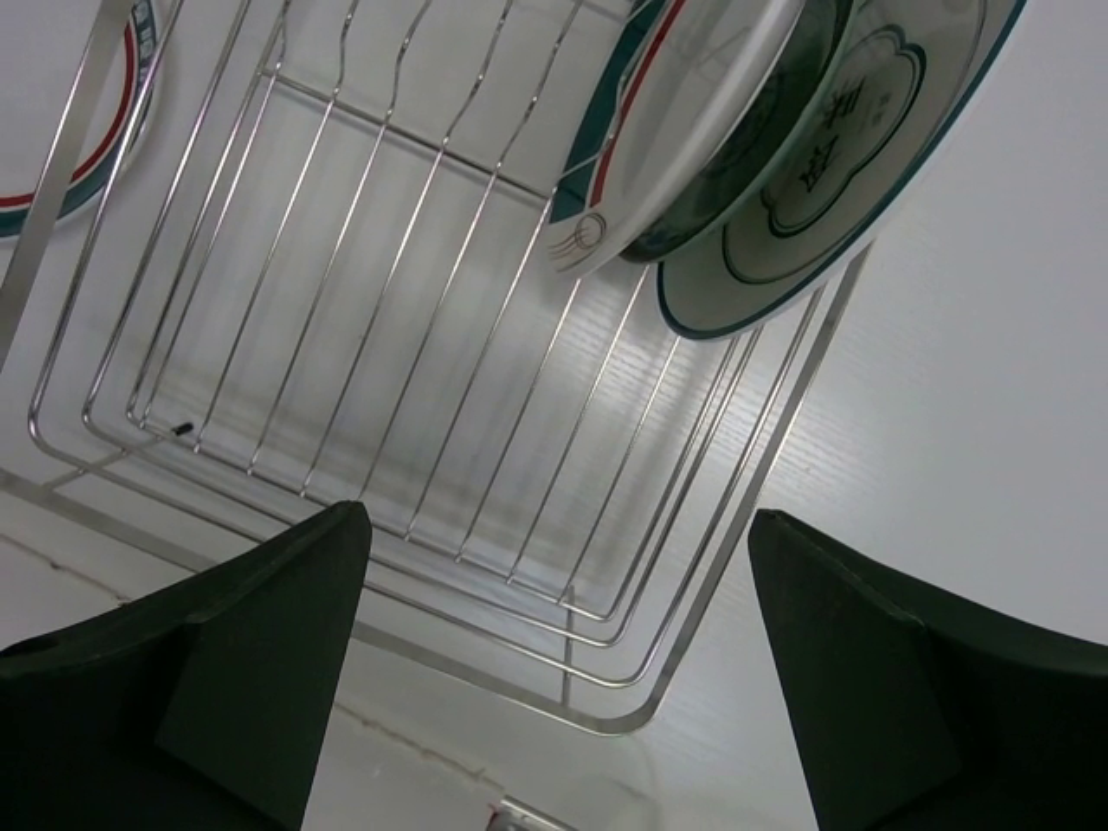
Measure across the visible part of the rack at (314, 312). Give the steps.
Actual size ≈ 42.7 cm
Edges: (56, 142), (783, 440)
Size in pixels = √((783 - 56)² + (440 - 142)²) = 786 px
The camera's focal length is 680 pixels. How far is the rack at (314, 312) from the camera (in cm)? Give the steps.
Depth = focal length · actual size / size in pixels = 680 · 42.7 / 786 = 36.9 cm
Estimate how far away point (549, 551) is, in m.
0.387
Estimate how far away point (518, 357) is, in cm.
37.7
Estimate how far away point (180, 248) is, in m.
0.369
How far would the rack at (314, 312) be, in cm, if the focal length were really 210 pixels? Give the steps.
Depth = focal length · actual size / size in pixels = 210 · 42.7 / 786 = 11.4 cm
